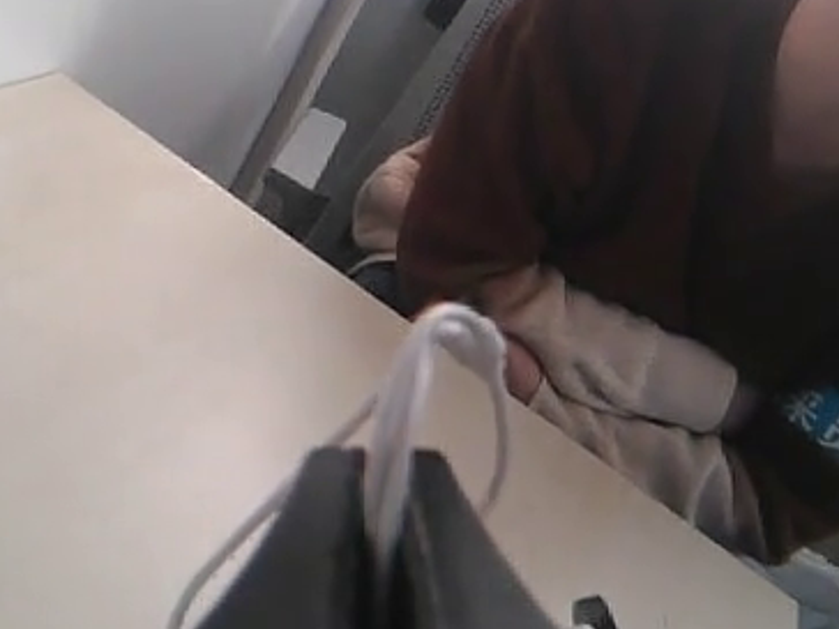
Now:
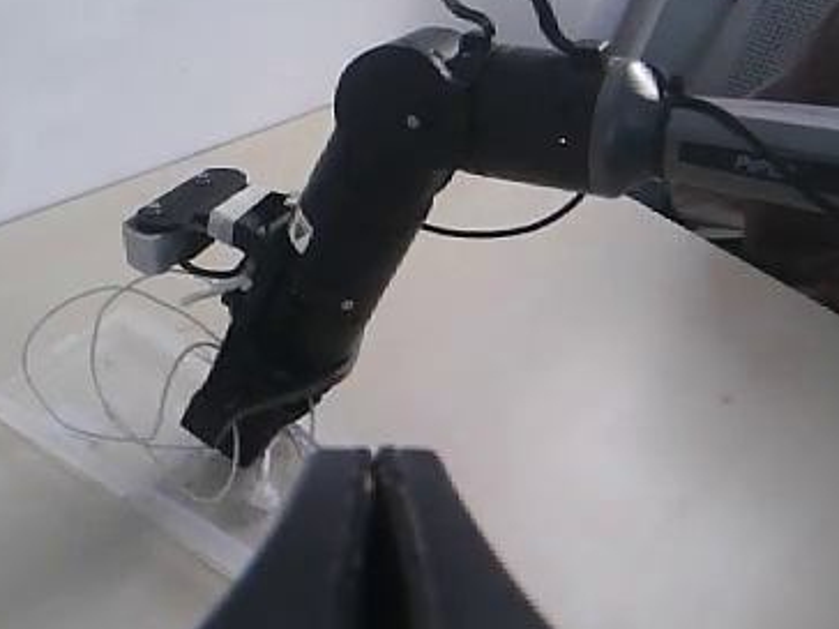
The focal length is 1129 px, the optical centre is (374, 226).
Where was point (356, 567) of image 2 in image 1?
on the gripper
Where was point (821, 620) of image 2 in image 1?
out of view
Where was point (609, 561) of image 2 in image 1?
out of view
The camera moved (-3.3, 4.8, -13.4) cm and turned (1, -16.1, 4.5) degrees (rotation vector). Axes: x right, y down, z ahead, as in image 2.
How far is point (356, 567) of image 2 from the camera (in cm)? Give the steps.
Match in image 1: it moves with the camera, so can't triangulate
Depth by eye ~ 9.2 cm
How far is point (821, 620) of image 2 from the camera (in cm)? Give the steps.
Match in image 1: out of view, so can't triangulate
Depth by eye ~ 62.7 cm
